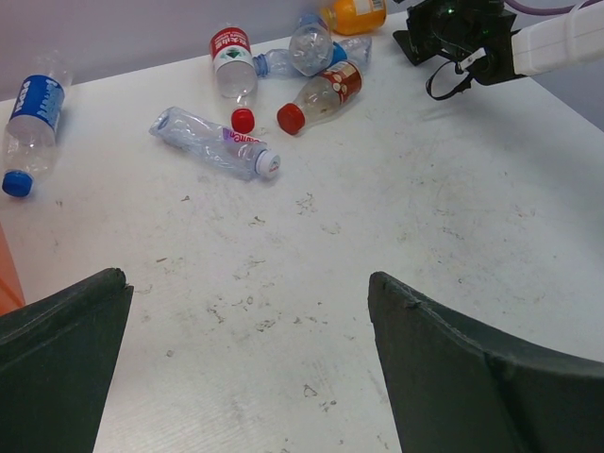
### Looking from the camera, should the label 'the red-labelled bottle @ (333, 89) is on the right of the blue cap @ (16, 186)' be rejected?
no

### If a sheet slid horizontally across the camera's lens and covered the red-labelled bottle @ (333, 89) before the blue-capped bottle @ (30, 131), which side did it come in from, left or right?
right

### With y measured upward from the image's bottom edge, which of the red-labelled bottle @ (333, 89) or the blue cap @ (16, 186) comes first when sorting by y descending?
the red-labelled bottle

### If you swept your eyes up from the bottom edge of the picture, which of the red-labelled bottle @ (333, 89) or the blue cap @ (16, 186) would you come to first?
the blue cap

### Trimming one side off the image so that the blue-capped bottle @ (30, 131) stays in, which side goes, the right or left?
right

